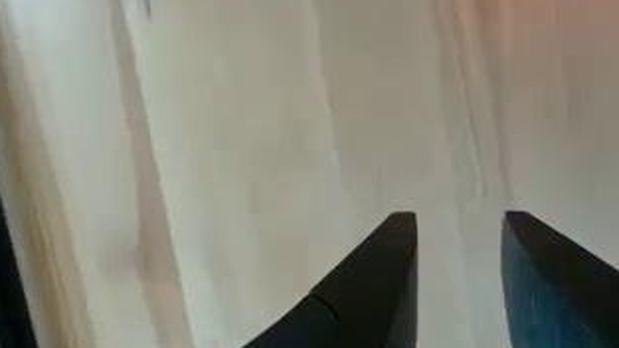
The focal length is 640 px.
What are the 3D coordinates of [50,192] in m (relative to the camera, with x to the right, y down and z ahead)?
(-0.122, 0.008, 0.331)

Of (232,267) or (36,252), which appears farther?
(36,252)

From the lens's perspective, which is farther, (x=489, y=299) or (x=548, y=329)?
(x=489, y=299)

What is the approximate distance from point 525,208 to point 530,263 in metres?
0.161

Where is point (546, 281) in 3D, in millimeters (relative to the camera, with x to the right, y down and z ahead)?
(30, 14, 78)

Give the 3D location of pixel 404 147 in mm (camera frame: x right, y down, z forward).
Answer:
(38, -11, 251)

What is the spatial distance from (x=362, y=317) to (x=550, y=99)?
17.9 cm

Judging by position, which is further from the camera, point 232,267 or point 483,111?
point 232,267

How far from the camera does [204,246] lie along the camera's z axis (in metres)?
0.301

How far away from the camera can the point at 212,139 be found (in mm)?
286

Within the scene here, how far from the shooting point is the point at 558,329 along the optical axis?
7.6 centimetres

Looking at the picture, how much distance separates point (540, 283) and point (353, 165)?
0.182 m

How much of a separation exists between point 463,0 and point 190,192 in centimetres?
14.7

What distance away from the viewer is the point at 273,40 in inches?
10.37

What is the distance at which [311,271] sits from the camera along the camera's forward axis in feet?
0.922

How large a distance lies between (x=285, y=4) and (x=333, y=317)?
0.205 metres

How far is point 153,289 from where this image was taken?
0.318 meters

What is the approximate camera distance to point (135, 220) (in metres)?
0.313

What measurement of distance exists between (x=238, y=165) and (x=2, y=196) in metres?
0.135

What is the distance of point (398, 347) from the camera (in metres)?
0.073

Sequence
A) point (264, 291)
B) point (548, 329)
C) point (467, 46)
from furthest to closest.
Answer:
point (264, 291) > point (467, 46) > point (548, 329)

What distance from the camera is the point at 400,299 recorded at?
0.074m

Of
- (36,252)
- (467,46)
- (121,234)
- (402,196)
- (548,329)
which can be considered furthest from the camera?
(36,252)
